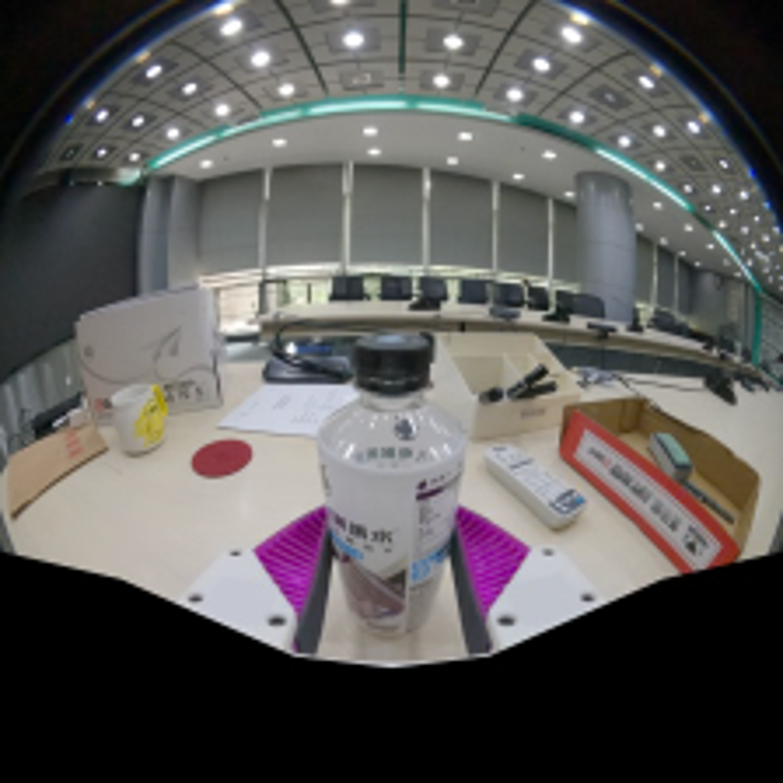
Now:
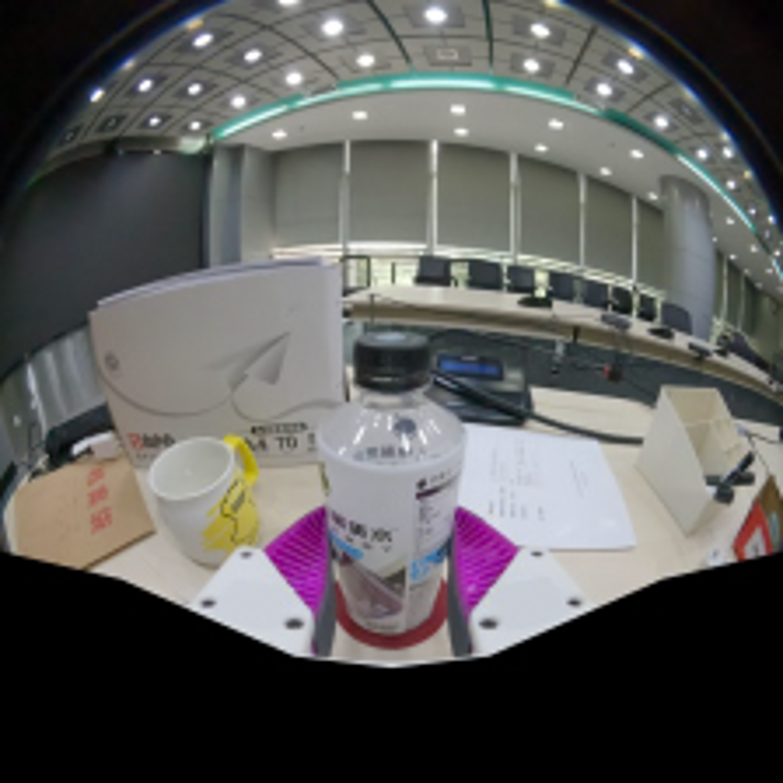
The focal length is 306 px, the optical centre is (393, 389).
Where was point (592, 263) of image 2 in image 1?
[506, 267]
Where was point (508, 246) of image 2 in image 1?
[421, 259]
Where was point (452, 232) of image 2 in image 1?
[366, 250]
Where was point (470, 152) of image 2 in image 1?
[384, 170]
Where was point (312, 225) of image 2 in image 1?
[234, 252]
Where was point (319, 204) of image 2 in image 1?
[241, 231]
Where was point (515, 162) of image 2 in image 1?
[428, 177]
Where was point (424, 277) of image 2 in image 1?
[337, 295]
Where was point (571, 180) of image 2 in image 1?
[484, 188]
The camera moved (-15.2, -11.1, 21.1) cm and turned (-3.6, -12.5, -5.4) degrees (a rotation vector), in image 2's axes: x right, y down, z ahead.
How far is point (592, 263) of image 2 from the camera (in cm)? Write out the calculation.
Same point in image 1: (506, 267)
Lens distortion: too large to triangulate
Depth by eye ≈ 426.6 cm
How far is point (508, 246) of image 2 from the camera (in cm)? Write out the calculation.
Same point in image 1: (421, 259)
Lens distortion: too large to triangulate
Depth by eye ≈ 434.5 cm
